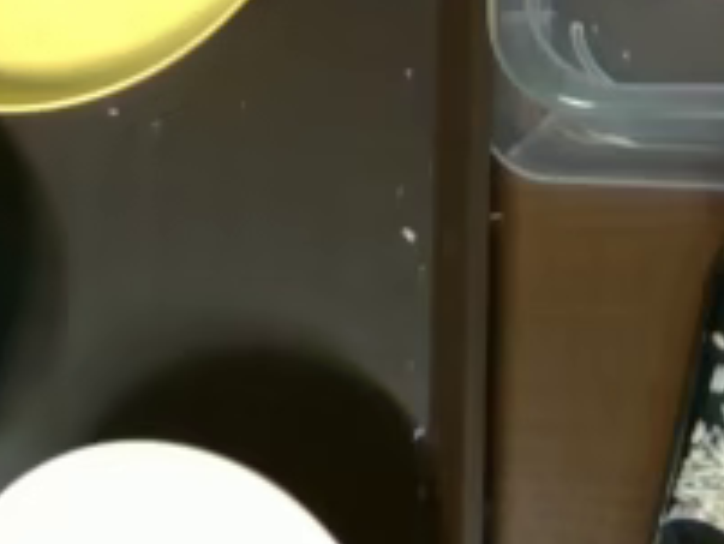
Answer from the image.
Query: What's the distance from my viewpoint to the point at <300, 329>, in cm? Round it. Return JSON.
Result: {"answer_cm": 34}
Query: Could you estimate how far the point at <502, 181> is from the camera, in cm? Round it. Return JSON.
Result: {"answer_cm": 33}
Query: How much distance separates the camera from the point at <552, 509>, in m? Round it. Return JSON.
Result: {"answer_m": 0.33}
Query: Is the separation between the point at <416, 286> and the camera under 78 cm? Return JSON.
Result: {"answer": true}
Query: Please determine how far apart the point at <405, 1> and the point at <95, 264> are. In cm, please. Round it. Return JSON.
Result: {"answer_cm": 12}
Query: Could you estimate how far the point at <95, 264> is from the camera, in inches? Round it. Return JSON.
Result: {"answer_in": 13}
